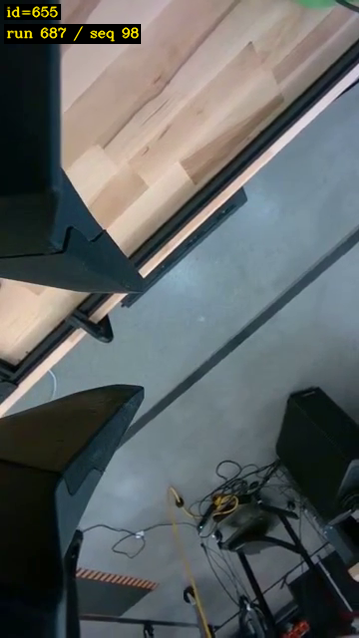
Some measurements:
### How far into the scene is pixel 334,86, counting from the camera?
About 46 cm.

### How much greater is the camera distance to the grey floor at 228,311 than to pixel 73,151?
Around 129 cm deeper.

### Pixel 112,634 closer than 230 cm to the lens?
No

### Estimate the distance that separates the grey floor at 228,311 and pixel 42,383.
It's about 97 cm.

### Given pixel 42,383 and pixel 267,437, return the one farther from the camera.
I'd go with pixel 267,437.

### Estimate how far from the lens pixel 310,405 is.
213 cm or so.

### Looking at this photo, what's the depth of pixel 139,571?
About 268 cm.

